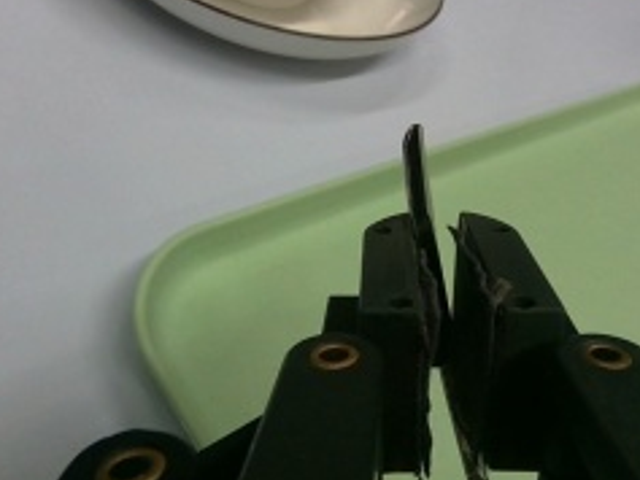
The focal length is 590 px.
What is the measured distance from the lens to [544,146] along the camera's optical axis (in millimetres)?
297

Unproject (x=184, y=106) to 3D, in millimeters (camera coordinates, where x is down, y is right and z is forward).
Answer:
(-53, -53, 242)

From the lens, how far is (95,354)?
16.9 centimetres

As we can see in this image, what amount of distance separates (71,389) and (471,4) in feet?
1.120

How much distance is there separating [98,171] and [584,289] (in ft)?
0.639

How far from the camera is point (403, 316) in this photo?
7.8cm

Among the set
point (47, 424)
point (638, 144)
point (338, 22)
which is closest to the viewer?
point (47, 424)

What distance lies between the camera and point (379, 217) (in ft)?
0.751

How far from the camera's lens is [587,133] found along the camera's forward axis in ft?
1.044

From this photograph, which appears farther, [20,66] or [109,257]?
[20,66]

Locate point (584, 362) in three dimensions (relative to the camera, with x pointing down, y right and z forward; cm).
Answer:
(1.5, 3.2, 6.7)

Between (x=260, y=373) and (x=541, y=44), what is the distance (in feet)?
1.035

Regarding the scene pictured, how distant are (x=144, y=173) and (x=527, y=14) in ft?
1.031

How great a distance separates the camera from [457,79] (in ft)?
1.048

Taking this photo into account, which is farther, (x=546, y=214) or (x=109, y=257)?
(x=546, y=214)

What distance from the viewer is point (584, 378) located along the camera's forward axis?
0.211ft

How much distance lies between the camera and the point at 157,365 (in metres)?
0.159
